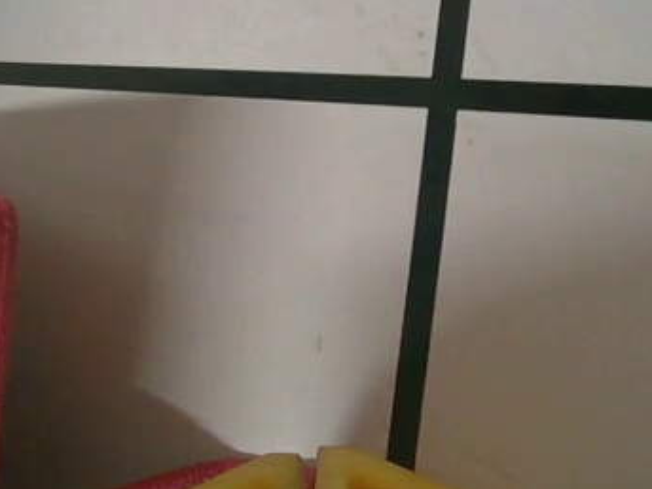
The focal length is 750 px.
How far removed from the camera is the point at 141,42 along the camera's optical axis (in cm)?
11.5

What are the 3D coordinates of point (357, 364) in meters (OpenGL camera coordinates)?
(0.004, -0.016, -0.102)

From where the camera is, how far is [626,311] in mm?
89

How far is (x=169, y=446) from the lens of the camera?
0.114 metres

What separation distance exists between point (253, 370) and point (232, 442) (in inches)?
0.44

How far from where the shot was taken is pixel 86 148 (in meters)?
0.120

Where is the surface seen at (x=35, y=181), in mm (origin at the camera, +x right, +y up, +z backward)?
(-49, 11, -124)

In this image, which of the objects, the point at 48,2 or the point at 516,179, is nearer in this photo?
the point at 516,179

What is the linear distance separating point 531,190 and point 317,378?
0.125 feet

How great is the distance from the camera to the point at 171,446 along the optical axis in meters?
0.114

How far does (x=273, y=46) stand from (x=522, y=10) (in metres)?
0.034

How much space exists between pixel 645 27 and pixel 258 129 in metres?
0.052

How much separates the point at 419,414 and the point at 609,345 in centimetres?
2.5

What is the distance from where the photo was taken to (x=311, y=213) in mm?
104

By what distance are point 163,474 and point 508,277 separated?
2.37 inches

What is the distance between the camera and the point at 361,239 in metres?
0.101

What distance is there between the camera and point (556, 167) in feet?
0.301

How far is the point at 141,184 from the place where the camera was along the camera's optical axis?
11.5 centimetres

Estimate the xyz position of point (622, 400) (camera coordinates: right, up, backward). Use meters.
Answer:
(0.035, -0.018, -0.089)

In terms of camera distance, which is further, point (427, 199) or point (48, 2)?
point (48, 2)

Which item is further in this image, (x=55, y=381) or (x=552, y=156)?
(x=55, y=381)
